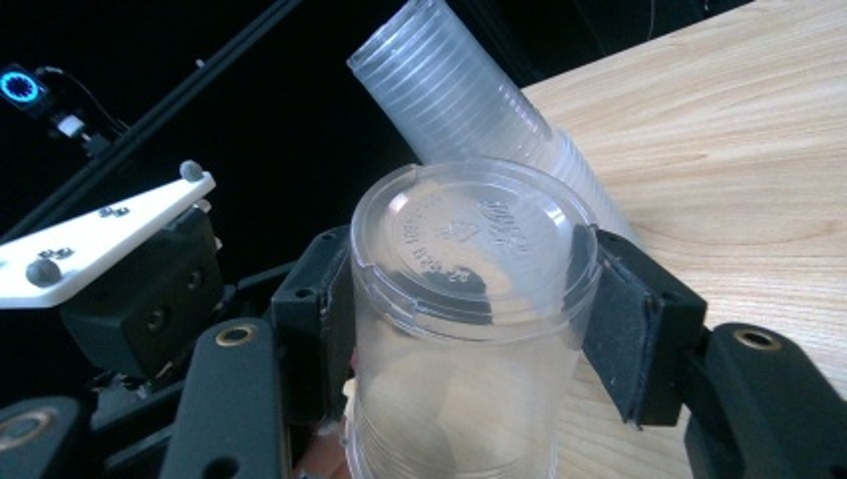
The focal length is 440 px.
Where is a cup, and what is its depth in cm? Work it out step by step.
Pixel: (474, 244)
Endpoints: (355, 316), (583, 323)
Apparent size = √((583 − 355)² + (323 − 316)²) = 228 px
Physical size ≈ 4.5 cm
Distance = focal length × physical size ÷ apparent size = 440 × 4.5 ÷ 228 = 8.7 cm
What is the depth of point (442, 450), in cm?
9.3
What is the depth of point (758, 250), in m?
0.206
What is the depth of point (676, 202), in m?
0.263
